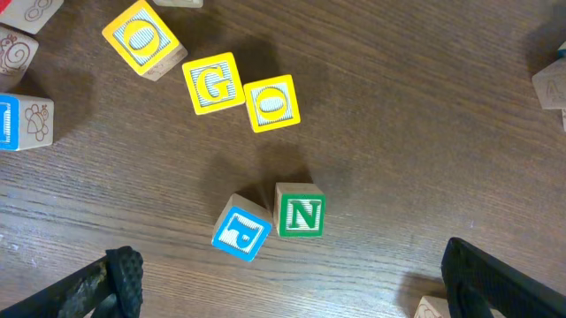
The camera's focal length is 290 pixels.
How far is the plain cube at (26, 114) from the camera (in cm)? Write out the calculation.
Real size ≈ 3.0 cm
Opposite edges: (26, 96), (26, 148)
Size in pixels = 148 - 96 = 52 px
Depth = focal length · real size / size in pixels = 290 · 3.0 / 52 = 16.7 cm
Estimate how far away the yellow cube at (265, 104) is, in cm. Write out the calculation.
Real size ≈ 3.0 cm
Opposite edges: (247, 109), (295, 98)
Size in pixels = √((295 - 247)² + (109 - 98)²) = 49 px
Depth = focal length · real size / size in pixels = 290 · 3.0 / 49 = 17.8 cm
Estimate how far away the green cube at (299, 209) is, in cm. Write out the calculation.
Real size ≈ 3.3 cm
Opposite edges: (275, 209), (325, 209)
Size in pixels = 325 - 275 = 50 px
Depth = focal length · real size / size in pixels = 290 · 3.3 / 50 = 19.1 cm
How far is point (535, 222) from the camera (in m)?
0.26
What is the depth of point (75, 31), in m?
0.18
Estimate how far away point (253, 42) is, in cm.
19.7
